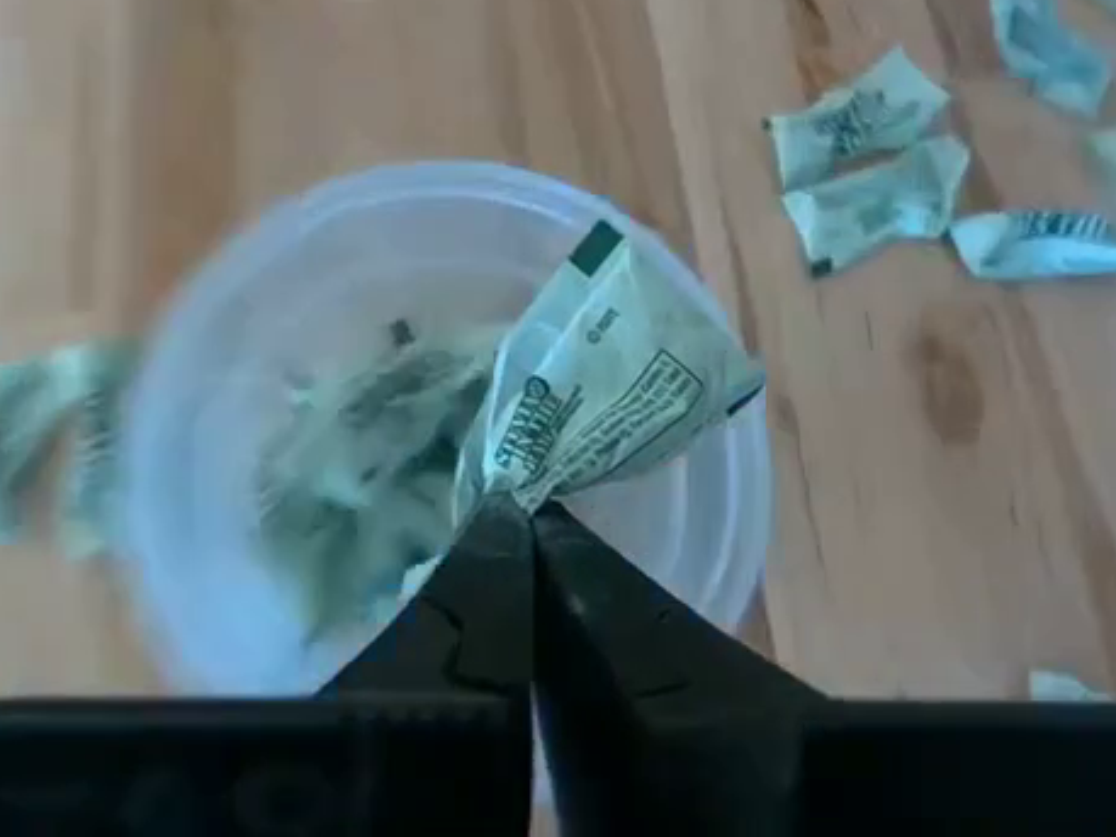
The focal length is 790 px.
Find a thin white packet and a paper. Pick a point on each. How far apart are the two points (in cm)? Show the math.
Thin white packet: pixel (1024, 244), depth ≈ 22.7 cm
Paper: pixel (874, 115), depth ≈ 24.0 cm
Offset across the image ≈ 5.6 cm
Depth offset = 24.0 − 22.7 = 1.3 cm
Straight-line distance = √(offset across the image² + depth offset²) = √(5.6² + 1.3²) = 5.7 cm
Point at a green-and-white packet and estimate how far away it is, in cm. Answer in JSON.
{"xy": [1056, 62], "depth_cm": 25.2}
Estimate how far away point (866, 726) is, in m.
0.035
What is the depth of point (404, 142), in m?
0.240
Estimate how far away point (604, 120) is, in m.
0.243
